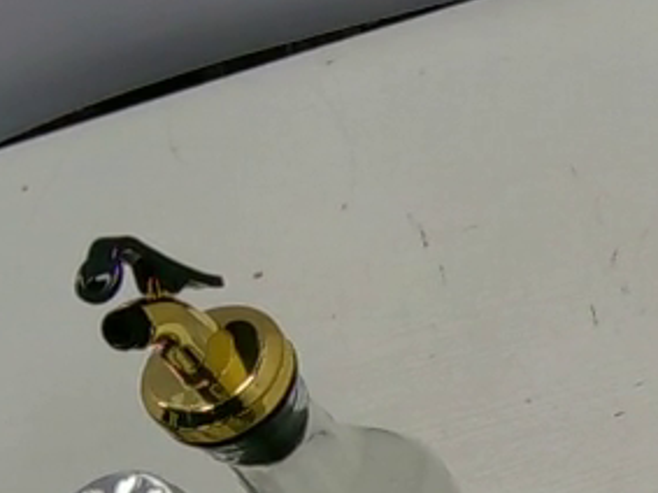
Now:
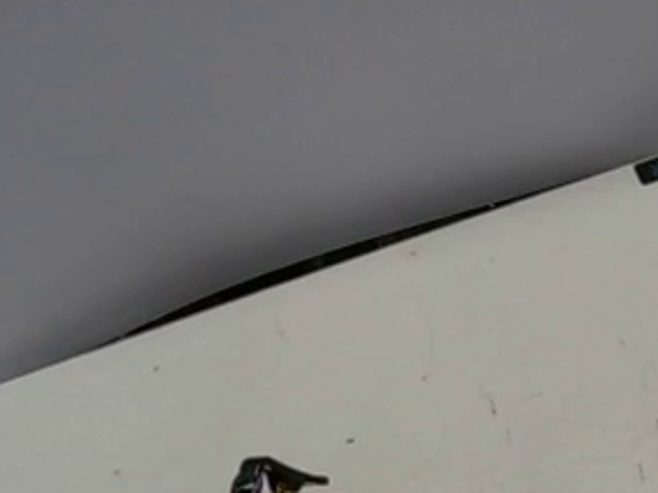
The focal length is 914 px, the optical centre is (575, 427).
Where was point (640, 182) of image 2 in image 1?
out of view
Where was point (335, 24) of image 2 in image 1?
out of view
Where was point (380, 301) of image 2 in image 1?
[291, 115]
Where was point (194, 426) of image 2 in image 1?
[73, 255]
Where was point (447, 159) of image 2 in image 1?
out of view
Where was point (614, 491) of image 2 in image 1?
[564, 336]
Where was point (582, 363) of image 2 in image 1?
[527, 192]
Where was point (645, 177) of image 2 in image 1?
out of view
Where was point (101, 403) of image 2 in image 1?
out of view
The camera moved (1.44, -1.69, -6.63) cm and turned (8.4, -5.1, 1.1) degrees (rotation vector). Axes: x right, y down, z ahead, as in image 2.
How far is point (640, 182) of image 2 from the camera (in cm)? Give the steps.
Match in image 1: out of view, so can't triangulate
Depth ≈ 78.5 cm
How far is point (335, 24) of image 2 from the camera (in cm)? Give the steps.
Match in image 1: out of view, so can't triangulate
Depth ≈ 69.2 cm
